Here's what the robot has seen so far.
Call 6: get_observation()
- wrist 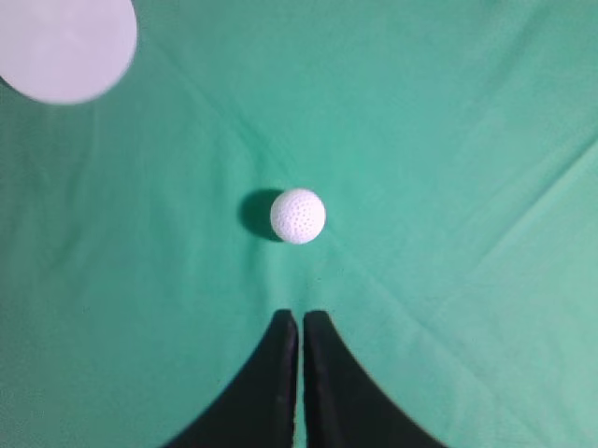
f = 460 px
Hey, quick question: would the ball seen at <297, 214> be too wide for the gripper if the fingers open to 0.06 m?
no
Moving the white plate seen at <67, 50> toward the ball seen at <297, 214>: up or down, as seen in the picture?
down
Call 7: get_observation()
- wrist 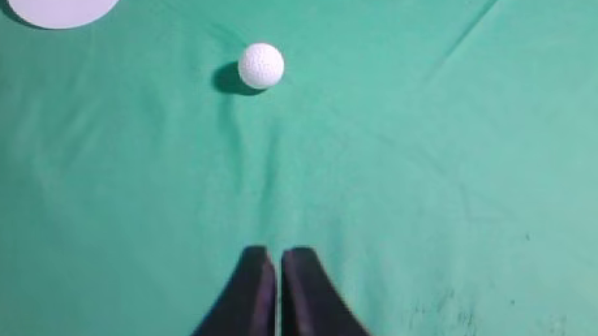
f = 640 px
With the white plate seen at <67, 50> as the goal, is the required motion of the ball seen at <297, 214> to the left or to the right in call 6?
left
